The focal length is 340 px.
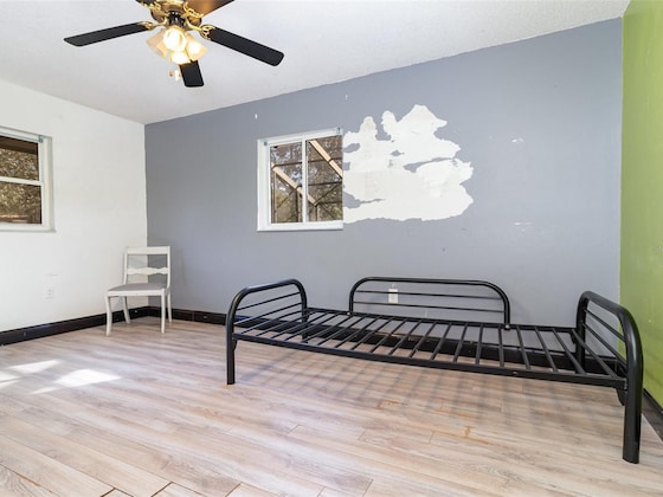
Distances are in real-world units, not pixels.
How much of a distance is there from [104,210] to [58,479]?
2.95 metres

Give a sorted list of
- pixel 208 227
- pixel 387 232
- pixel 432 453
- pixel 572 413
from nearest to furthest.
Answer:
pixel 432 453, pixel 572 413, pixel 387 232, pixel 208 227

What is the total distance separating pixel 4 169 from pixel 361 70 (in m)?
3.12

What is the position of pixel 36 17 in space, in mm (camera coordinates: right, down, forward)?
(-1729, -1353, 1888)

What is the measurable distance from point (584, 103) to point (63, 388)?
139 inches

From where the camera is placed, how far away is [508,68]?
7.55 feet

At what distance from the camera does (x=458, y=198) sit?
242 cm

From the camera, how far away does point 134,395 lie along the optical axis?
1768 millimetres

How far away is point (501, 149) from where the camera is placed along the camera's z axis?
7.61 ft

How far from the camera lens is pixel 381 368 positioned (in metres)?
2.23

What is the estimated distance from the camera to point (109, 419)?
152 cm

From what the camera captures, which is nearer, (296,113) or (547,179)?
(547,179)

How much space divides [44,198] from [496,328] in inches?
155

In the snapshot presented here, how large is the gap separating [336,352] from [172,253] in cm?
266

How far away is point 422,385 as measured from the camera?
6.43ft

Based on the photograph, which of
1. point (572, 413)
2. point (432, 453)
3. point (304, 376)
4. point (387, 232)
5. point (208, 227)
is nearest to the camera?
point (432, 453)

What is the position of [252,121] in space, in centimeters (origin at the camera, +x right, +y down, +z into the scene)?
(-76, -122, 319)

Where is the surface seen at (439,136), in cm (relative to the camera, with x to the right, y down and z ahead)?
(78, -81, 246)

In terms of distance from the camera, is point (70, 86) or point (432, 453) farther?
point (70, 86)

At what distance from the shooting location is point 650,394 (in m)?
1.56

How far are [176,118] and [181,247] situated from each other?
1.41 metres

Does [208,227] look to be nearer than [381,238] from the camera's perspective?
No

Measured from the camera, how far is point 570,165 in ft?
7.11
